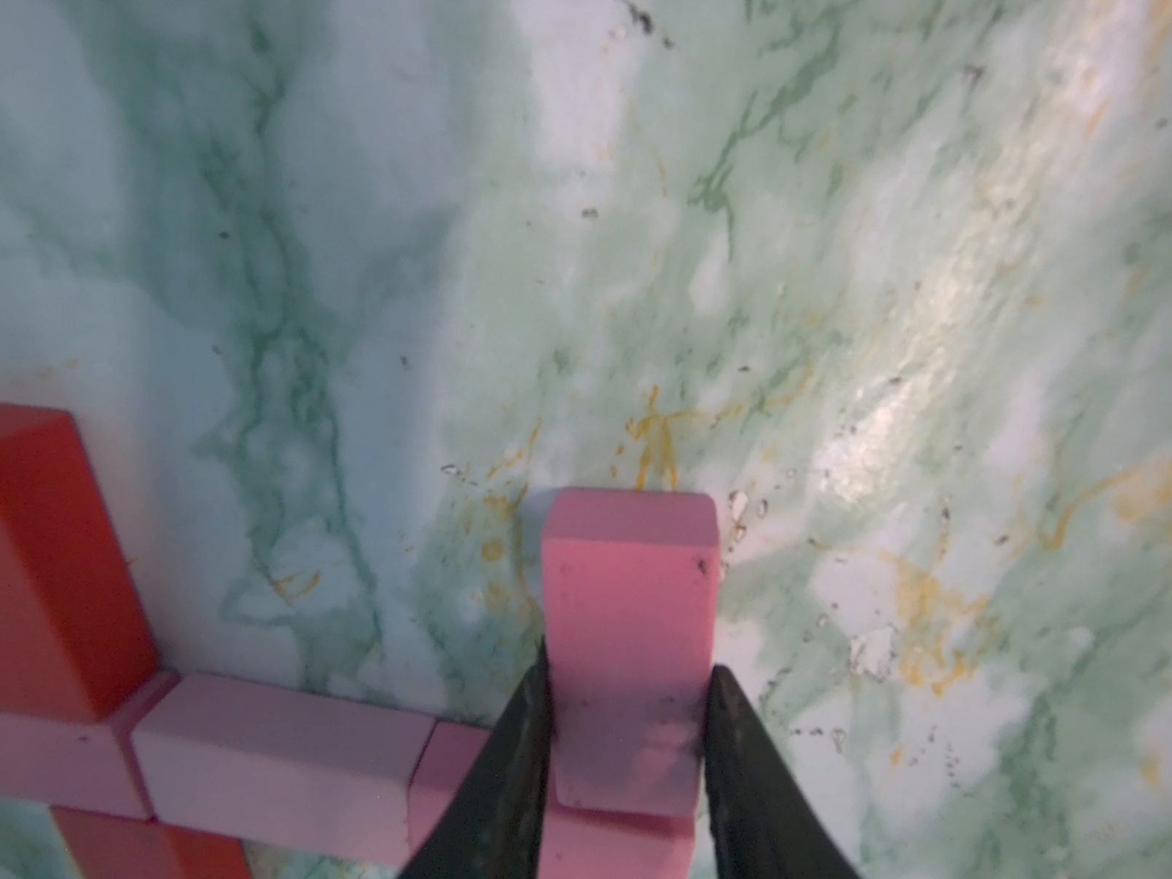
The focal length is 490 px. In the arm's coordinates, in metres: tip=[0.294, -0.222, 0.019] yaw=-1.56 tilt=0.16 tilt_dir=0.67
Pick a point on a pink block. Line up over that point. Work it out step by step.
Pink block: pixel (628, 602)
Spot straight below the gripper: (620, 691)
Offset right in the picture ≈ 0.002 m
Offset up in the picture ≈ 0.026 m
Picture right, in the arm's axes = (cos(yaw), sin(yaw)) = (cos(-1.56), sin(-1.56)) = (0.011, -1.000)
Picture up, in the arm's axes = (-sin(yaw), cos(yaw)) = (1.000, 0.011)
Move = offset right × picture right + offset up × picture up = 0.002 × (0.011, -1.000) + 0.026 × (1.000, 0.011) = (0.026, -0.002) m
New position = tip + move = (0.294, -0.222) + (0.026, -0.002) = (0.320, -0.224) m
Distance to move = √(0.026² + (-0.002)²) = 0.026 m
Already lined up (within 0.02 m)? 0.026 ≥ 0.02, so no
